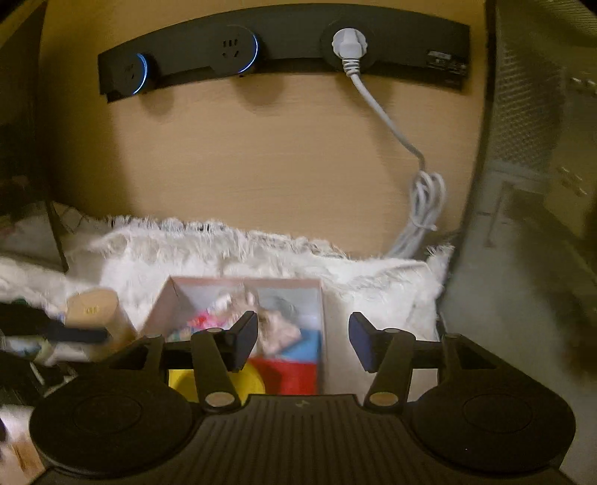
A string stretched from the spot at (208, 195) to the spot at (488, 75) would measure 37.9 cm.
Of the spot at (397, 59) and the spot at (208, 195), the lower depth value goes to the spot at (397, 59).
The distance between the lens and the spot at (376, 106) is 21.9 cm.
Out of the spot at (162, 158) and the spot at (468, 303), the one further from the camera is the spot at (162, 158).
